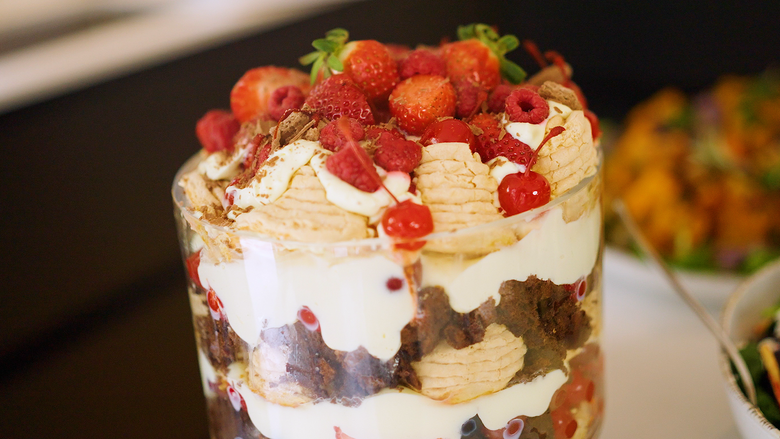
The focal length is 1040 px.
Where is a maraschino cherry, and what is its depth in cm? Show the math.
Location: (401, 211)
Edges: (338, 119), (422, 244)
Size in the image = sqrt((422 - 338)**2 + (244 - 119)**2) = 151 px
True size ~ 5.8 cm
Depth = focal length * true size / size in the image = 1040 * 5.8 / 151 = 39.9 cm
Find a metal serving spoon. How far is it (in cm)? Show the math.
Location: (687, 298)
Edges: (614, 200), (754, 405)
Size in the image = sqrt((754 - 614)**2 + (405 - 200)**2) = 248 px
True size ~ 13.7 cm
Depth = focal length * true size / size in the image = 1040 * 13.7 / 248 = 57.5 cm
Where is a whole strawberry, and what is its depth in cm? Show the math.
Location: (355, 62)
Edges: (312, 45), (398, 80)
Size in the image = sqrt((398 - 312)**2 + (80 - 45)**2) = 93 px
True size ~ 4.3 cm
Depth = focal length * true size / size in the image = 1040 * 4.3 / 93 = 48.1 cm
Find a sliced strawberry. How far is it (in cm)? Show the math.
Location: (263, 89)
Edges: (230, 107), (300, 71)
Size in the image = sqrt((300 - 230)**2 + (107 - 71)**2) = 79 px
True size ~ 3.9 cm
Depth = focal length * true size / size in the image = 1040 * 3.9 / 79 = 51.3 cm
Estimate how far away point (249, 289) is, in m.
0.428
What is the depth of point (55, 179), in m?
0.772
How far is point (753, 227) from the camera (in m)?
0.778
